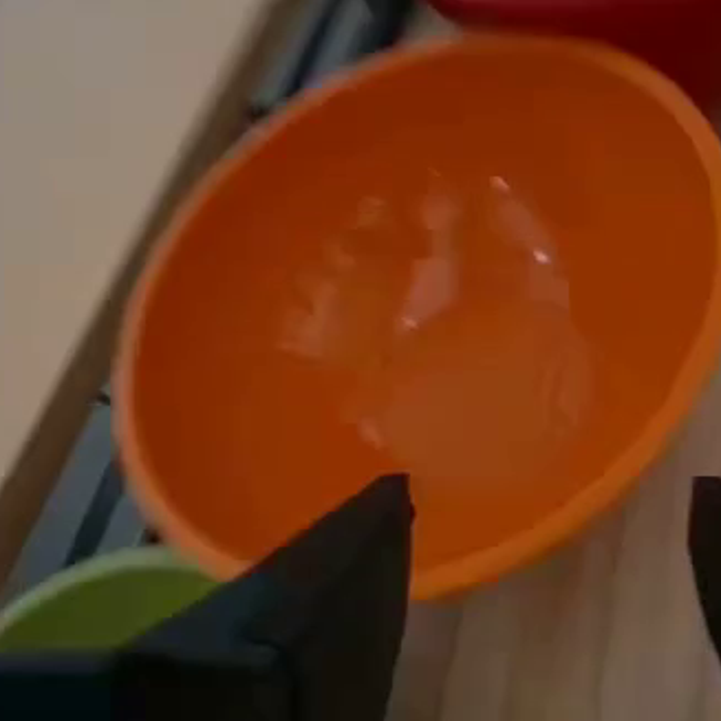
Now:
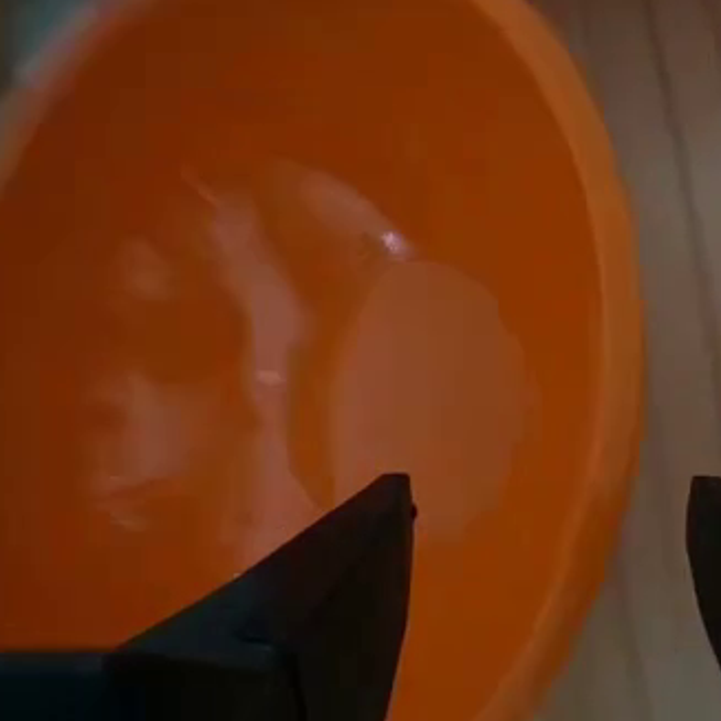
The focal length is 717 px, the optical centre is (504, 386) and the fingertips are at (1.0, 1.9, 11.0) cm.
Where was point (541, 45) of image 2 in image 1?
[714, 158]
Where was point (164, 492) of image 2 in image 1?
[315, 367]
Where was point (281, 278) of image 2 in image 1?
[456, 261]
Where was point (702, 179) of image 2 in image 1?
out of view
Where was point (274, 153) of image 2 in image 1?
[492, 172]
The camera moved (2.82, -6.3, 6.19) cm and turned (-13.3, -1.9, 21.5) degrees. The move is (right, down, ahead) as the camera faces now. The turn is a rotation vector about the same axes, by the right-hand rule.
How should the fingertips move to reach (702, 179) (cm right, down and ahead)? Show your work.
Same point in image 1: out of view, so can't triangulate
Estimated depth ≈ 20.5 cm
Right of the camera = (x - centre x) · depth / focal length = (702 - 504) · 20.5 / 717 = 5.7 cm
Down from the camera = (y - centre y) · depth / focal length = (179 - 386) · 20.5 / 717 = -5.9 cm
From the fingertips = (right, down, depth) - fingertips = (5.7, -5.9, 20.5) - (1.0, 1.9, 11.0) = (4.7, -7.8, 9.5) cm
If I closed now, would that point be between the fingertips? no
